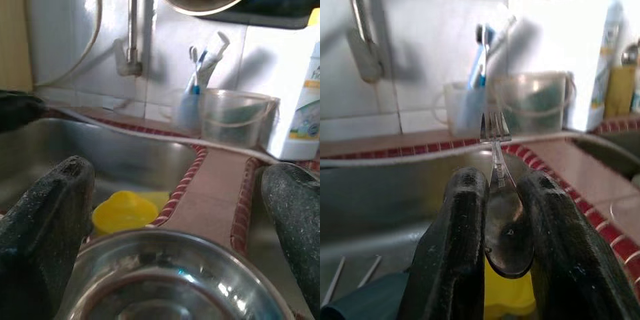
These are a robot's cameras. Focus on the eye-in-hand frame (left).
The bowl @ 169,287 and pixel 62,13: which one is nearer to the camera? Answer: bowl @ 169,287
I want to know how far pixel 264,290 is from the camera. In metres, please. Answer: 0.172
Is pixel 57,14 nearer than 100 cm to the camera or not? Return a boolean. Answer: true
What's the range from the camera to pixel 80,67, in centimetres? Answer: 63.3
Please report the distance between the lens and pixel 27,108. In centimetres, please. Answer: 23.2
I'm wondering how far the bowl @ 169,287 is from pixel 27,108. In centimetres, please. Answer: 18.7
